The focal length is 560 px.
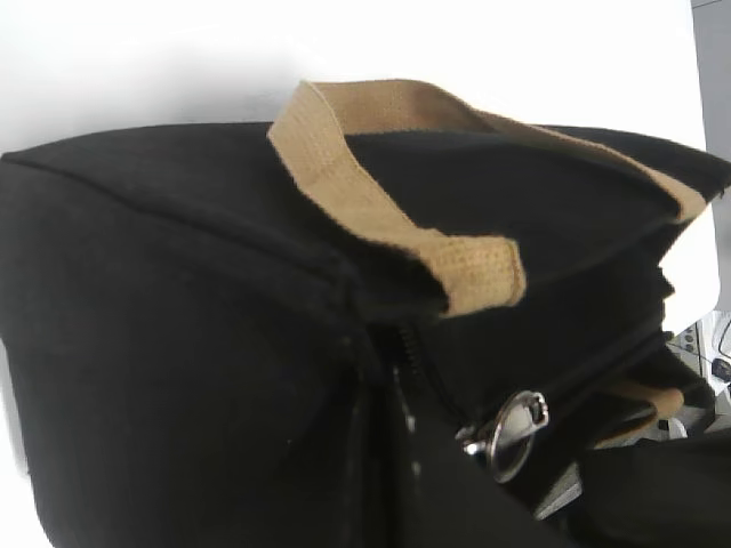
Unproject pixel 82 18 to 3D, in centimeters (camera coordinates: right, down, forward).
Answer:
(-13.5, -11.3, 26.7)

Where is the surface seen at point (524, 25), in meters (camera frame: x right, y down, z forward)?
(0.117, -0.175, 0.425)

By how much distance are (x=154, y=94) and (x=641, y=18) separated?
0.440 metres

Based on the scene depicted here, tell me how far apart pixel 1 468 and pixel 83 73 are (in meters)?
0.186

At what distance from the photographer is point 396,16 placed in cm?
36.1

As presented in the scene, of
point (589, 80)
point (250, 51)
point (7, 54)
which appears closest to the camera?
point (7, 54)

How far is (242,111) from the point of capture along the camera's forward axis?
0.309 m

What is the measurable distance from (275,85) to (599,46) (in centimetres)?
30.3

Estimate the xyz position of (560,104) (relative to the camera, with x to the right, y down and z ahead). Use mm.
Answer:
(153, -124, 452)

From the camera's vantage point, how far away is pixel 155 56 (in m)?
0.285

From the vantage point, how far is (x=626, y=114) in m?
0.506

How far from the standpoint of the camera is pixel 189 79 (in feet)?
0.963

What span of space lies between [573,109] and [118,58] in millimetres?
347

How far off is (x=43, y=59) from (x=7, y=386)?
0.149m

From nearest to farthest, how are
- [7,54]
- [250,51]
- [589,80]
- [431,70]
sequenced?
1. [7,54]
2. [250,51]
3. [431,70]
4. [589,80]

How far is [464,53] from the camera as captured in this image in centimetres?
39.3

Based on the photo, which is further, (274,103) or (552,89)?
(552,89)

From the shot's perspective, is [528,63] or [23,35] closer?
[23,35]

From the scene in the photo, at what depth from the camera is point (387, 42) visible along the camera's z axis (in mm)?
358

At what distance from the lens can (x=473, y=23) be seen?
0.396 metres

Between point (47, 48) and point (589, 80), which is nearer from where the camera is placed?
point (47, 48)

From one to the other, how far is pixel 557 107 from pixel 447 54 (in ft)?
0.394

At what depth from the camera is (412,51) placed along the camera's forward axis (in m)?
0.369
